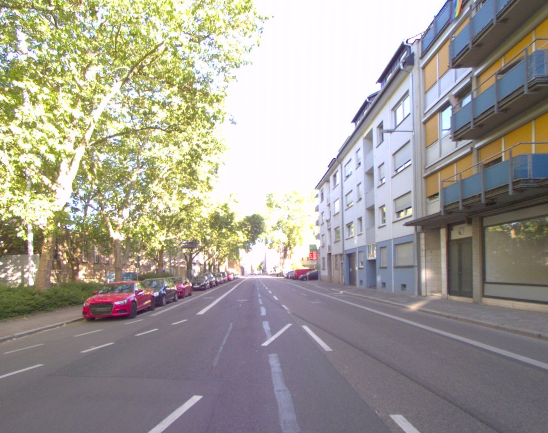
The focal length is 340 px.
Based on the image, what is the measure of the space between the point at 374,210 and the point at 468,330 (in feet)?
59.8

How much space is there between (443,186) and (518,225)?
9.05 feet

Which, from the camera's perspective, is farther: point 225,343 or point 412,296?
point 412,296

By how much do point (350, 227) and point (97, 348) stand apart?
2784 cm

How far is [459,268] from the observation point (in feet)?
48.6

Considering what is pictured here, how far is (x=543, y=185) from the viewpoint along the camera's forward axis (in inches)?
385

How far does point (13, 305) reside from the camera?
11390 millimetres

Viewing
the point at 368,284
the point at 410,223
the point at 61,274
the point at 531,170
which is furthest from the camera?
the point at 61,274

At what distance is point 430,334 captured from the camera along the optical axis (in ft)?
28.6

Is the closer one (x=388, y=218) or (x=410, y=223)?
(x=410, y=223)

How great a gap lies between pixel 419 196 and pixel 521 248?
576 cm

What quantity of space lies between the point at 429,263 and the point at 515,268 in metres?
4.23

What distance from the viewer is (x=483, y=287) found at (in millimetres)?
13197

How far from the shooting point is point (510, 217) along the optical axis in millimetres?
12237

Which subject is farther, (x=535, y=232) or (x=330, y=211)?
(x=330, y=211)

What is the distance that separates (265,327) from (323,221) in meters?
35.2

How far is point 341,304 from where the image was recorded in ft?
53.8

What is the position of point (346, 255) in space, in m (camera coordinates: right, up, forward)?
(6.80, -3.89, 32.44)

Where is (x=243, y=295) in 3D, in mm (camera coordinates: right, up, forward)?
(-2210, -5622, 22986)

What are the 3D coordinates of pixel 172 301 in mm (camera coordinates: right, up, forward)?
(-5760, -4773, 17991)

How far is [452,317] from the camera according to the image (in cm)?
1122

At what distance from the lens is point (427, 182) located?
17971 millimetres

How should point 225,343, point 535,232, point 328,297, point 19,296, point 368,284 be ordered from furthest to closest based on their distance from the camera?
point 368,284 → point 328,297 → point 535,232 → point 19,296 → point 225,343
